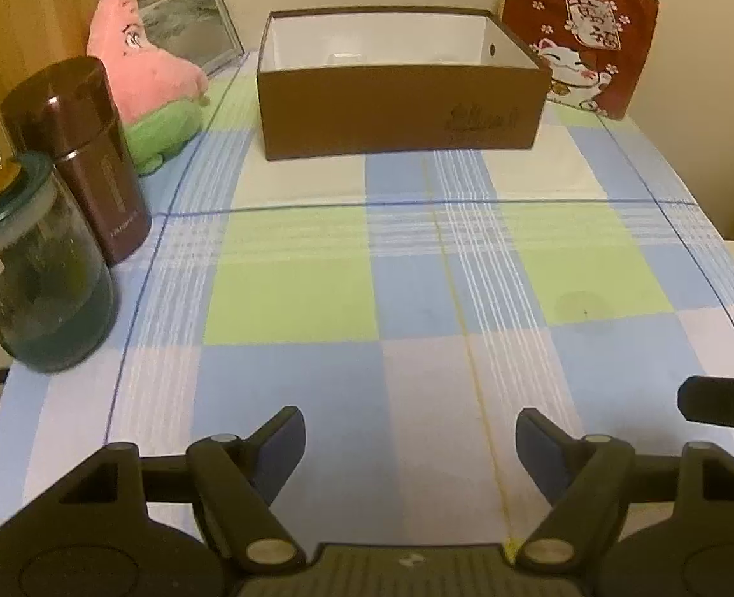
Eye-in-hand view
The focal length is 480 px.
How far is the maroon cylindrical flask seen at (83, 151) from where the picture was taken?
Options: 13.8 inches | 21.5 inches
13.8 inches
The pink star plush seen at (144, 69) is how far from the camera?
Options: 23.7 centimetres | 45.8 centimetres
45.8 centimetres
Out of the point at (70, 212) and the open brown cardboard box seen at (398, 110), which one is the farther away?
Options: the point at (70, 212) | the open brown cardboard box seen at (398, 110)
the open brown cardboard box seen at (398, 110)
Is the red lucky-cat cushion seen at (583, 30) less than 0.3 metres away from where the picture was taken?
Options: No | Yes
No
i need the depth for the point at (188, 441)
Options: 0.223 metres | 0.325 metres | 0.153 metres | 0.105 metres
0.325 metres
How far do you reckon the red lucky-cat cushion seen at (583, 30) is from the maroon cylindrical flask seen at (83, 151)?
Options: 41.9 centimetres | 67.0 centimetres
67.0 centimetres
